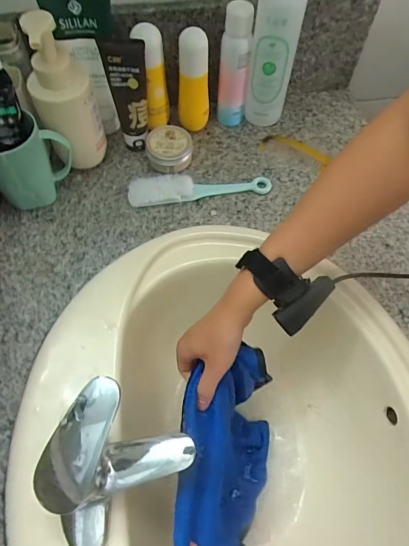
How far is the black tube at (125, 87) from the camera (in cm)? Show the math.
Edges: (112, 39), (143, 148)
Physical size parallel to the image plane ≈ 16.0 cm
Size in the image = √((143 − 112)² + (148 − 39)²) = 113 px
Focal length ≈ 370 px
Depth = focal length × physical size / size in the image = 370 × 16.0 / 113 = 52.4 cm
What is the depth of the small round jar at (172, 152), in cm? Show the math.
Edges: (169, 125), (169, 173)
Physical size parallel to the image plane ≈ 7.3 cm
Size in the image = 173 − 125 = 48 px
Depth = focal length × physical size / size in the image = 370 × 7.3 / 48 = 56.3 cm
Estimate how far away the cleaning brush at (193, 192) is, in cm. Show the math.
Edges: (127, 194), (269, 179)
Physical size parallel to the image plane ≈ 20.9 cm
Size in the image = √((269 − 127)² + (194 − 179)²) = 143 px
Depth = focal length × physical size / size in the image = 370 × 20.9 / 143 = 54.1 cm
